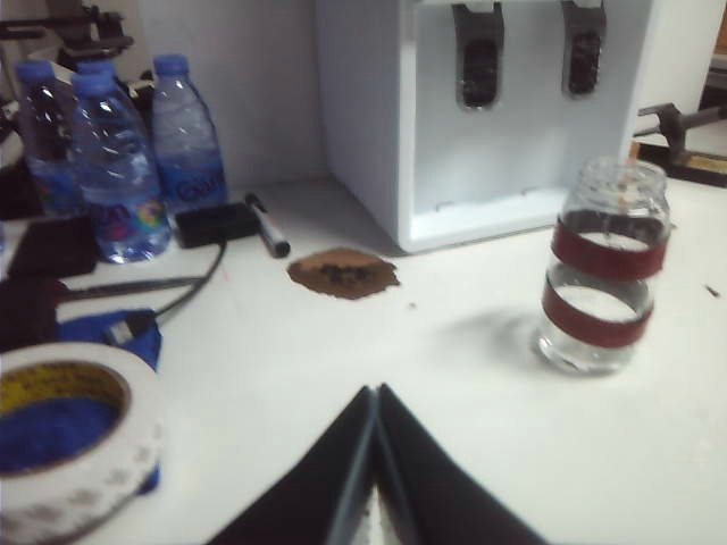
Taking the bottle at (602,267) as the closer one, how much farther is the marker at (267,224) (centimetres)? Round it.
Roughly 24 cm.

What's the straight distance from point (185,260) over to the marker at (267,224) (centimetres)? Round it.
Roughly 9 cm.

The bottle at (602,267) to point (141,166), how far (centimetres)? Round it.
Roughly 40 cm.

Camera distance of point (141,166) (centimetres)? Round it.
Roughly 48 cm.

